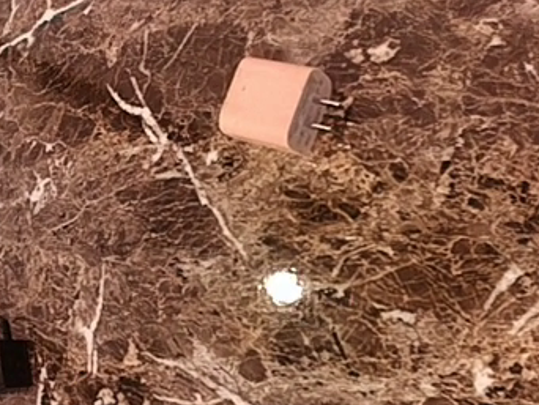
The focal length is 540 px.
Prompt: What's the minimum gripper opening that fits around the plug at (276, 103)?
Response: 4.9 cm.

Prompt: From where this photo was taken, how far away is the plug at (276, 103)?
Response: 24.6 cm.

